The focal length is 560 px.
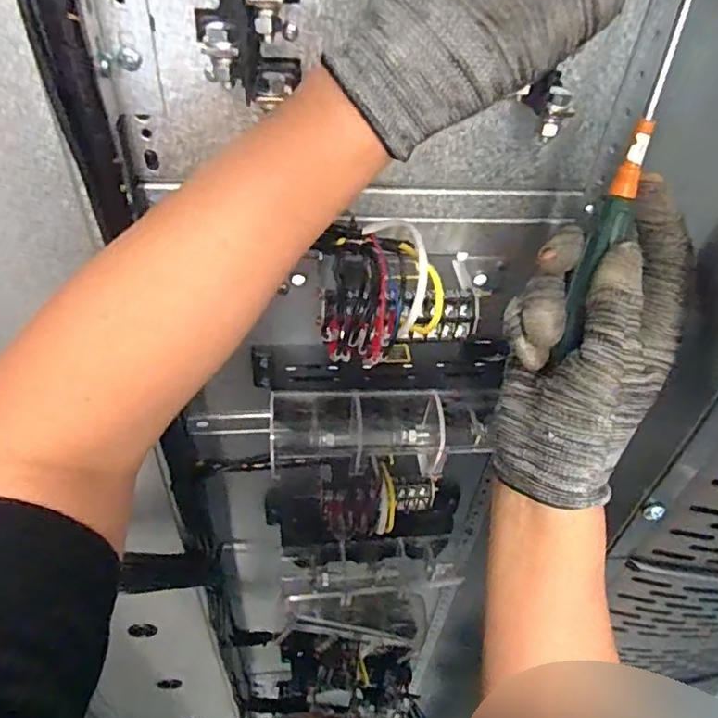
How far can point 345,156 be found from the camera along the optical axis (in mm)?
236

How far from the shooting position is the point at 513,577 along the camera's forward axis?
311mm

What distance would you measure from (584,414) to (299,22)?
0.236 meters

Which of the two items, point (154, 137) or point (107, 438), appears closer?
point (107, 438)

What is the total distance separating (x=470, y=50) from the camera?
21.5 cm

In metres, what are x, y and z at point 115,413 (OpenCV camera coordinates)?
(-0.110, 0.025, 0.256)

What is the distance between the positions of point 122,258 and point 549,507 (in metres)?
0.234

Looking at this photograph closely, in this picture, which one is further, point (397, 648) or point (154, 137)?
point (397, 648)

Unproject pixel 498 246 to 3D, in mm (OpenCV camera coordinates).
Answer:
(96, -77, 388)

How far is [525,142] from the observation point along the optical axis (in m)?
0.338

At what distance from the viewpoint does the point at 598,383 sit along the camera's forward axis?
0.829 feet

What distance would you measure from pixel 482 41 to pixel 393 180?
0.136m

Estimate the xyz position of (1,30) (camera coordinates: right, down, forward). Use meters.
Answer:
(-0.169, -0.155, 0.276)

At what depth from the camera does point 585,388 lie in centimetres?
25.6

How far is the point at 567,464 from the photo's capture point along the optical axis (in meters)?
0.268

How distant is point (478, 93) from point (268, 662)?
0.926m

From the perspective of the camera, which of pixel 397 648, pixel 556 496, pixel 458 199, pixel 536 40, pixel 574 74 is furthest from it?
pixel 397 648

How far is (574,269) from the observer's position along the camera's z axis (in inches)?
11.03

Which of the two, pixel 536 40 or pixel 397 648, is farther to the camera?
pixel 397 648

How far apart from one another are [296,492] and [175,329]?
34.0 centimetres

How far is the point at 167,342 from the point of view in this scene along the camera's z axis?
0.248 meters

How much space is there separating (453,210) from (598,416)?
0.547ft

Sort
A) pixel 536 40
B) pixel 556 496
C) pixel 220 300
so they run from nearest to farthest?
pixel 536 40 → pixel 220 300 → pixel 556 496
